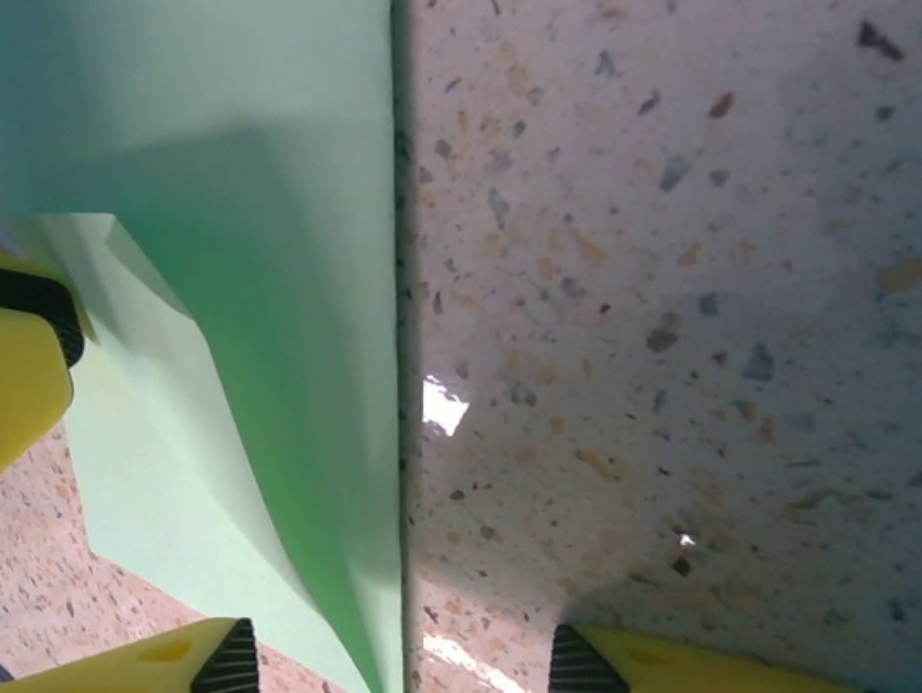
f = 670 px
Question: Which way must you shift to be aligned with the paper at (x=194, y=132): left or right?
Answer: left

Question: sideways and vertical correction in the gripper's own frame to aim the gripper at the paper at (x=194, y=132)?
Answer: left: 32 millimetres; up: 64 millimetres

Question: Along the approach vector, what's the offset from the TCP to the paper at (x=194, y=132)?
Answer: roughly 41 millimetres

